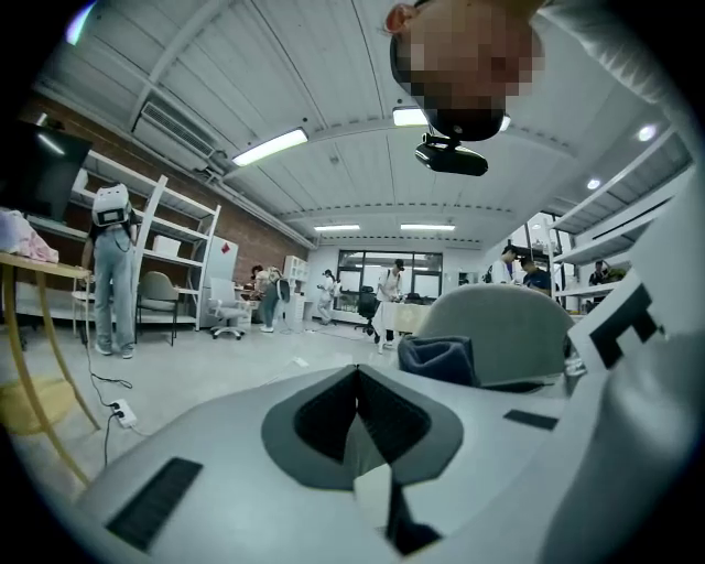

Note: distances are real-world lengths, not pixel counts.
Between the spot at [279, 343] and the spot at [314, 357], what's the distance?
0.74 m
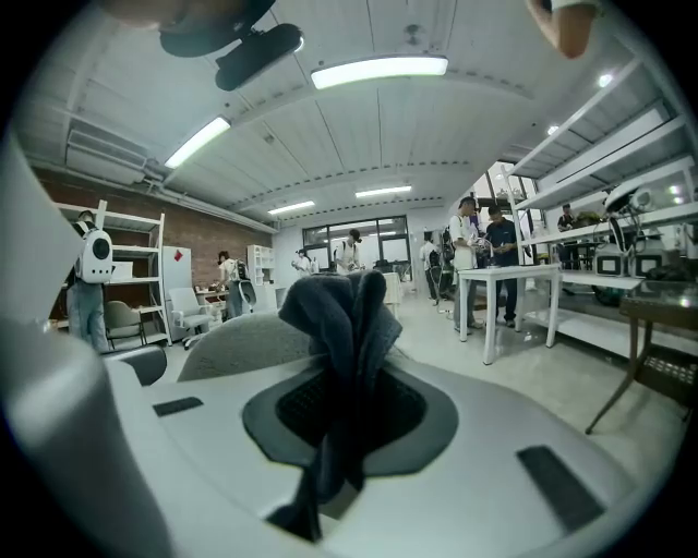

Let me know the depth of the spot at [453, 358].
1.36 m
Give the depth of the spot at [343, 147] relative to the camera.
2.44 m
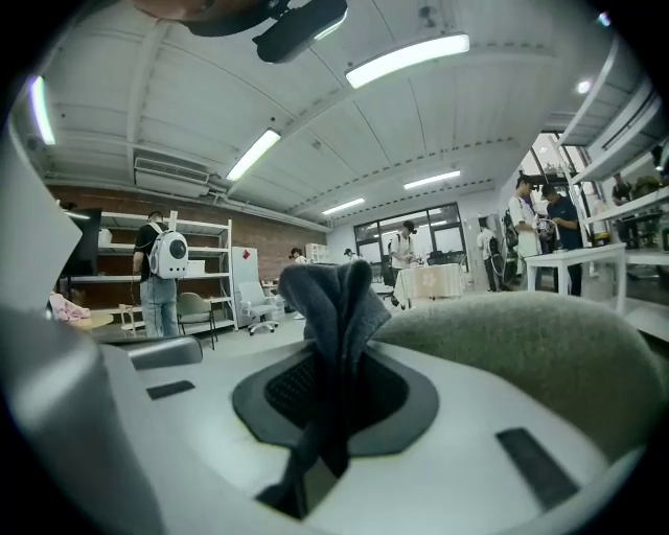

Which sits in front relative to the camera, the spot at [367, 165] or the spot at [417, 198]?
the spot at [367, 165]
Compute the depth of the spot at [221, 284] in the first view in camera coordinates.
2.31 m
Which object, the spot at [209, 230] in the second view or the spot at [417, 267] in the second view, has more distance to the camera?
the spot at [417, 267] in the second view
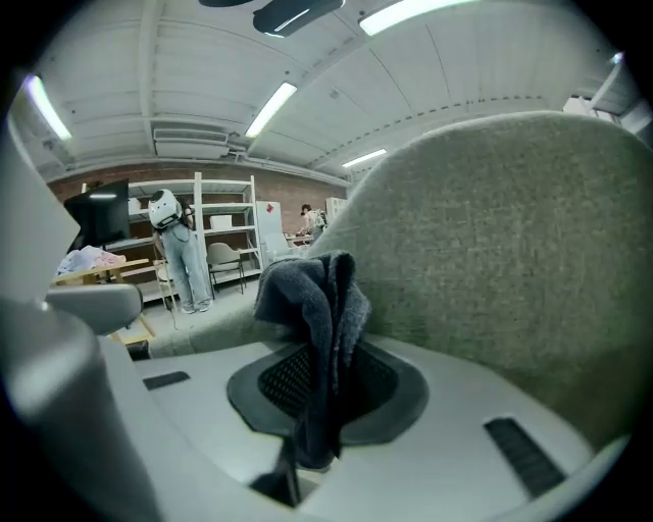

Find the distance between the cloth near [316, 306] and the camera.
0.09 m
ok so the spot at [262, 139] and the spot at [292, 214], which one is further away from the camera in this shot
the spot at [292, 214]
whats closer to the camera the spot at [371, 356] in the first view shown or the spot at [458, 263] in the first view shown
the spot at [371, 356] in the first view shown
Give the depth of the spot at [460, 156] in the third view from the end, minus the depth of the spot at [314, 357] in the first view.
0.52 m
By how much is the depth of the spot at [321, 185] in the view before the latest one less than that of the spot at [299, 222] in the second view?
1.73 m
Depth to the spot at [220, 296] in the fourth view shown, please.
2.03 m
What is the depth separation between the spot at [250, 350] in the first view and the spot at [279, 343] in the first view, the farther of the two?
0.55 m
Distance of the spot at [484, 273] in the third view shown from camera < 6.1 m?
yes
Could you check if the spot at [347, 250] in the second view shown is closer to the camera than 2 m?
no
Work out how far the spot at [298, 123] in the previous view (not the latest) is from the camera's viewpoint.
1.65 m
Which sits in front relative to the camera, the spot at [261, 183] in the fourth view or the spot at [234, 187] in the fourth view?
the spot at [234, 187] in the fourth view
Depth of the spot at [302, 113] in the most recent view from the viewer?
2.18 m
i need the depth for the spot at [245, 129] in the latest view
2.28 m
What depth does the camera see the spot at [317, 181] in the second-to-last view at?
3.42 m
